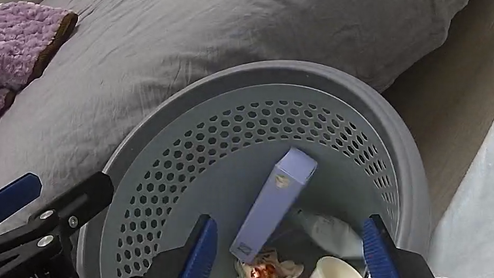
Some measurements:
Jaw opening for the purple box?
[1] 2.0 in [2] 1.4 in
[2] 1.4 in
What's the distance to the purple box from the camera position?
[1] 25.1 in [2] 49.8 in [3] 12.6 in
[3] 12.6 in
